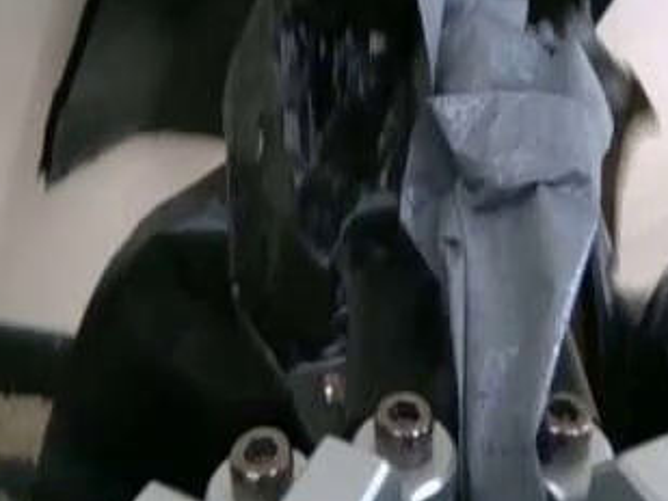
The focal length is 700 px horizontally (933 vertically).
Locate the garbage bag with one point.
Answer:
(500, 212)

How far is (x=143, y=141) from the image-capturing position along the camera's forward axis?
462 millimetres

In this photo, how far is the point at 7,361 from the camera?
1.714ft

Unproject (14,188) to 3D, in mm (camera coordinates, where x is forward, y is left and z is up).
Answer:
(450, 198, 29)

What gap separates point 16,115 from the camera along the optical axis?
42.3 cm

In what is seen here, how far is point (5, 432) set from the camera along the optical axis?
0.524 metres

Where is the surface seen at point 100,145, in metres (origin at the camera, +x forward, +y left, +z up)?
(0.386, 0.125, 0.042)

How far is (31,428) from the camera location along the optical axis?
0.537 m

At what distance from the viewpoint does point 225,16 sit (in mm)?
387

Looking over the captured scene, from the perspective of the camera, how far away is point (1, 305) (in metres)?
0.499

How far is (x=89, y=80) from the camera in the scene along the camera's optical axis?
0.344 m
